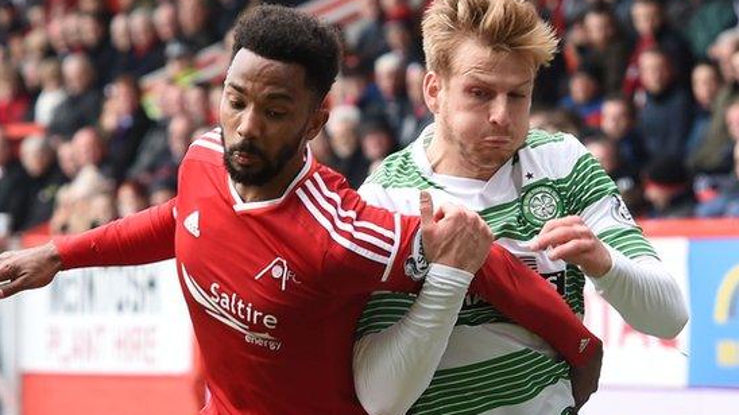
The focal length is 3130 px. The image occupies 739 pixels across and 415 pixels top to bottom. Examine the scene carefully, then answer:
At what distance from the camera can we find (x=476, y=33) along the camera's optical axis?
7.92m

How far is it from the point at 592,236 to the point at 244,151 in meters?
0.87

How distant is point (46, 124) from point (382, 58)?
309 inches

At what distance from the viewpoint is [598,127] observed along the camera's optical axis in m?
19.9

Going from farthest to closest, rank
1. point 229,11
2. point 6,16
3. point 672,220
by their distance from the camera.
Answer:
point 6,16
point 229,11
point 672,220

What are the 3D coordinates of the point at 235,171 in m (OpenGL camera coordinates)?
(-0.32, 0.09, -7.53)

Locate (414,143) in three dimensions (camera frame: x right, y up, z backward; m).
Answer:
(0.12, 0.17, -8.51)

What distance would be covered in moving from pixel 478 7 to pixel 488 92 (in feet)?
0.80

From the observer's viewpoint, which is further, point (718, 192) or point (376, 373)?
point (718, 192)

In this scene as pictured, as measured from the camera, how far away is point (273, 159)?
24.6 feet

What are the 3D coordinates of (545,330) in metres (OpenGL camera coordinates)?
(0.44, -0.31, -7.84)

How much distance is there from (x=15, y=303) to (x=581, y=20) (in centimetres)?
471

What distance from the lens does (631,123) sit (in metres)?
19.7

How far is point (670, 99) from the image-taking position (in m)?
20.0

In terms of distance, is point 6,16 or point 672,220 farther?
point 6,16

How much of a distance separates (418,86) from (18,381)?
11.8 ft

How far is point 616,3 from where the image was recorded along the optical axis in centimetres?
2273

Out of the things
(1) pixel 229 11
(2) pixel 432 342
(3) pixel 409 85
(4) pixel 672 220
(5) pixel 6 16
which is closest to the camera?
(2) pixel 432 342

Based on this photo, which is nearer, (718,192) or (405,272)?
(405,272)

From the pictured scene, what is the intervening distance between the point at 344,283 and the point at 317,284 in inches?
2.6

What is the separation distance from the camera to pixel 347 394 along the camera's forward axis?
787 centimetres

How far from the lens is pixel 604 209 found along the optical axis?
7.98 m

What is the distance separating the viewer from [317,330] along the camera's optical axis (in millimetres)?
7721
